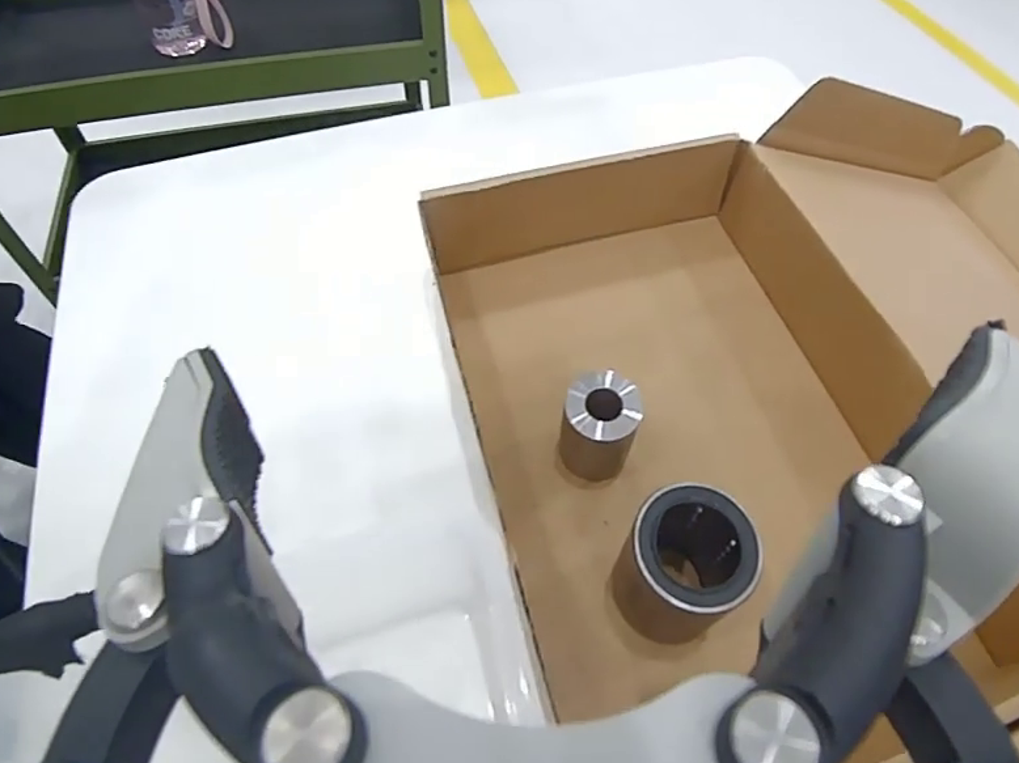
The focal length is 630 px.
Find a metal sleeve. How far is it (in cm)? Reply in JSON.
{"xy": [604, 425], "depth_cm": 29.3}
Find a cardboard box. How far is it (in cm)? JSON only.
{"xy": [592, 206], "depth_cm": 40.5}
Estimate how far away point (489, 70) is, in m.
1.62
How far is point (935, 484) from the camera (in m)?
0.09
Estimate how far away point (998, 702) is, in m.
0.22
